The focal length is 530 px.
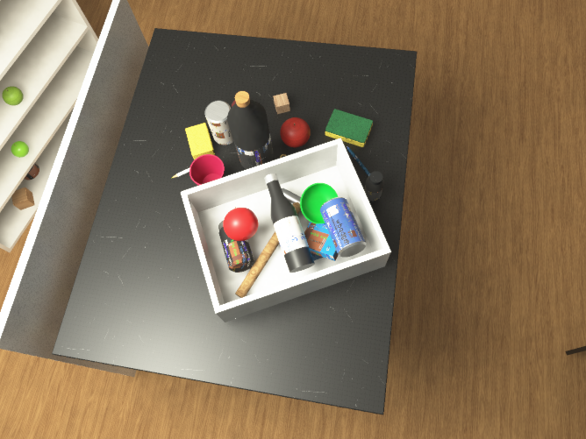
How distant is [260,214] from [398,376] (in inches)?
37.11

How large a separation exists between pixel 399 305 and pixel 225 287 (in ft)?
3.09

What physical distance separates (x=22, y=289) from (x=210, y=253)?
42.9 cm

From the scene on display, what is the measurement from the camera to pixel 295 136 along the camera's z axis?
1.33 m

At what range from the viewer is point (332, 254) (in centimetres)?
118.9

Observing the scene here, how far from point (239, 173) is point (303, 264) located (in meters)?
0.27

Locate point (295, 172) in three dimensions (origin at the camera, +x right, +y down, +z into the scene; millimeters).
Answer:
(5, -118, 1311)

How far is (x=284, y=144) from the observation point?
54.81 inches

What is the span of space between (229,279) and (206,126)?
414mm

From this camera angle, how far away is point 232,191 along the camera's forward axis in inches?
50.74

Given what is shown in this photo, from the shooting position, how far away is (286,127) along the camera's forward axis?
133.3cm

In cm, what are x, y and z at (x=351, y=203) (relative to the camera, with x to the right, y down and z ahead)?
(14.5, -4.0, 132.1)

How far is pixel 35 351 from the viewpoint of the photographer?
49.67 inches

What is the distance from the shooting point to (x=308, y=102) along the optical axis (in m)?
1.43

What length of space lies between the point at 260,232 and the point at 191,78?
512mm

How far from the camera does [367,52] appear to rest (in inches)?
58.30

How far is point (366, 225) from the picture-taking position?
1.25 metres

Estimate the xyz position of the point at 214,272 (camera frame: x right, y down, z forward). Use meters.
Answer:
(-0.187, 0.127, 1.252)
